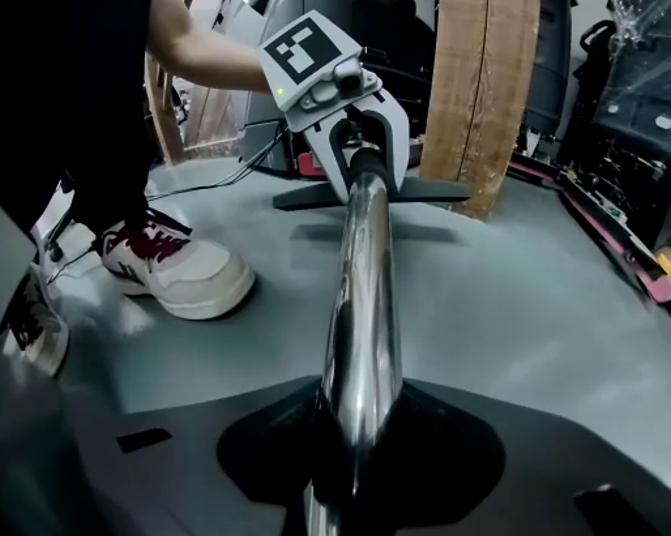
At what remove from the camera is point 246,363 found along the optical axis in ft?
0.562

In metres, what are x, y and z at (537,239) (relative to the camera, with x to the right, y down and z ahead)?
(0.398, -0.065, 0.276)

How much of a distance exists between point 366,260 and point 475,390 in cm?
15.1

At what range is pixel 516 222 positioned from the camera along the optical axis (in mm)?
320

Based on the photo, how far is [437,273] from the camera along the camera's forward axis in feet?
0.761

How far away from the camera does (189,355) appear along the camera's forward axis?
179 millimetres

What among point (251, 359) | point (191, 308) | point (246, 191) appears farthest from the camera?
point (246, 191)

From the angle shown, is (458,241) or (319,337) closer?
(319,337)

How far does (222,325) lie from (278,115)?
0.482m

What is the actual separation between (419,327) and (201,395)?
0.727 feet

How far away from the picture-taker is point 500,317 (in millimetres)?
174

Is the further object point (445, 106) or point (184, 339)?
point (445, 106)

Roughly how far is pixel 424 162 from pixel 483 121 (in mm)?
126

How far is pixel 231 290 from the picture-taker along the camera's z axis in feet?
0.666

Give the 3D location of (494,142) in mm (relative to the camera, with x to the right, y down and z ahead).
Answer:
(247, -210, 230)

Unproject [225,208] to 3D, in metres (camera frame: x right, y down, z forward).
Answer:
(-0.262, -0.143, 0.440)

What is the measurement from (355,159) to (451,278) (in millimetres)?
182

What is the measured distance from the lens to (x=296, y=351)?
6.96 inches

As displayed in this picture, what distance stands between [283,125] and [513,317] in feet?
1.871

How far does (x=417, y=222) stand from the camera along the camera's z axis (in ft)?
1.061

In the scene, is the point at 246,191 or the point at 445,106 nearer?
the point at 445,106

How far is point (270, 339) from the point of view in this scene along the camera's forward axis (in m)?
0.188

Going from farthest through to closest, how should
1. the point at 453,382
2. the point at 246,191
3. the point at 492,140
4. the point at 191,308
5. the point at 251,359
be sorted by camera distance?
1. the point at 246,191
2. the point at 492,140
3. the point at 191,308
4. the point at 251,359
5. the point at 453,382
